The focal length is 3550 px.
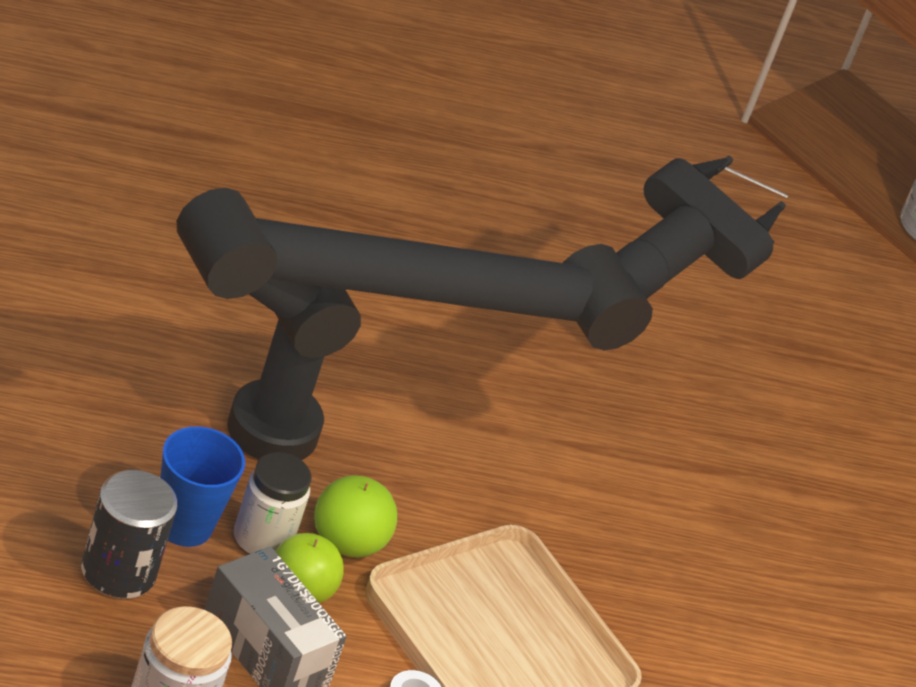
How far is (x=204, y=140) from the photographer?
3935mm

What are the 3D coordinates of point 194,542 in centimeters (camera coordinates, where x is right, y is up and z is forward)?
(-25.9, -19.5, 348.2)

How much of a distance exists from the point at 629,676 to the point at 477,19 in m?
1.026

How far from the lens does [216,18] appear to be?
409.9 centimetres

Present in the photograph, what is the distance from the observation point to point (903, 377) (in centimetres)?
394.7

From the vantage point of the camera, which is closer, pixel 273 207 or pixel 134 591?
pixel 134 591

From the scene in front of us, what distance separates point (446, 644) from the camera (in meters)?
3.474

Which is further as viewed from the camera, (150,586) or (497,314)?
(497,314)

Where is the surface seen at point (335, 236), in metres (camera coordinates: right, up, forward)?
(-0.118, 0.103, 3.409)

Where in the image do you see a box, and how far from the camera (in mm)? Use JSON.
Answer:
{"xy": [275, 623], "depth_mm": 3340}

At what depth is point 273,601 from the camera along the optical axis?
11.022ft

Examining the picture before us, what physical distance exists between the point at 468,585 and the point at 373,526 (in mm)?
125

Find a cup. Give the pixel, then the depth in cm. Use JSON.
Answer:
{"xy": [199, 480], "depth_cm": 350.2}

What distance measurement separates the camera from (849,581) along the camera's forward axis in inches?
145.17

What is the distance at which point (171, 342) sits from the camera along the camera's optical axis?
368.9 centimetres

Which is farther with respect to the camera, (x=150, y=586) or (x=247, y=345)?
(x=247, y=345)

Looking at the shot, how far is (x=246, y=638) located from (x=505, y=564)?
32.7 cm

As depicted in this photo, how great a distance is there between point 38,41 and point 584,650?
0.996m

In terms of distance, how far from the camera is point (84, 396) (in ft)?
11.807
